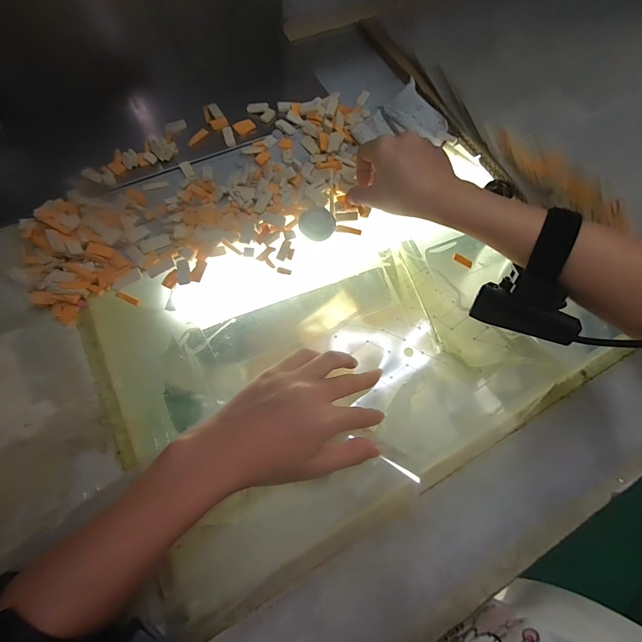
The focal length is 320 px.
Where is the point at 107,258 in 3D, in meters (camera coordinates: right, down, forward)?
(-0.210, -0.062, 0.316)

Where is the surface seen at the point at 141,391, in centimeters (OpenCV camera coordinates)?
(-15.8, 6.2, 28.4)

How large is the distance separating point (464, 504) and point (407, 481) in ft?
0.154

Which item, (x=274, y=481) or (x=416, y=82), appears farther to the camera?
(x=416, y=82)

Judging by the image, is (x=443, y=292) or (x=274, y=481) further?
(x=443, y=292)

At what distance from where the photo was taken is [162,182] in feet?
1.163

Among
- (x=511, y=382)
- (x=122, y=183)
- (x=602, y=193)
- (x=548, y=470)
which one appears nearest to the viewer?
(x=548, y=470)

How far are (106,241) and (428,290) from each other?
324 millimetres

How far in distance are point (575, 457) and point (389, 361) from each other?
0.570 feet

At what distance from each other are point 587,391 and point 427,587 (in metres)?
0.219

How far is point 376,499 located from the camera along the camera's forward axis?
0.813 feet

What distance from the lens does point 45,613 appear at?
0.561ft

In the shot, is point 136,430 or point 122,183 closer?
point 136,430

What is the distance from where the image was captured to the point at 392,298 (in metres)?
0.326

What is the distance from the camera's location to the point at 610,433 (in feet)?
0.925

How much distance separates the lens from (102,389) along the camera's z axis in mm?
283

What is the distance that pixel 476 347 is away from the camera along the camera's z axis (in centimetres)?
30.4

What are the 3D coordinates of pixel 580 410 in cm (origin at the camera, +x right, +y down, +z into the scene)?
(23.2, 8.0, 28.9)

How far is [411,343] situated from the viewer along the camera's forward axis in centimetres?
30.3

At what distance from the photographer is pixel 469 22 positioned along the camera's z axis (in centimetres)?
56.1

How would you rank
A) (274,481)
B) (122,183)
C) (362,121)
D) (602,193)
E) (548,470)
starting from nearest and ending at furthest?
(274,481) → (548,470) → (602,193) → (122,183) → (362,121)

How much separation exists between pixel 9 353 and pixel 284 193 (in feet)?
0.986

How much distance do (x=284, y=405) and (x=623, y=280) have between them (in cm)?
23.6
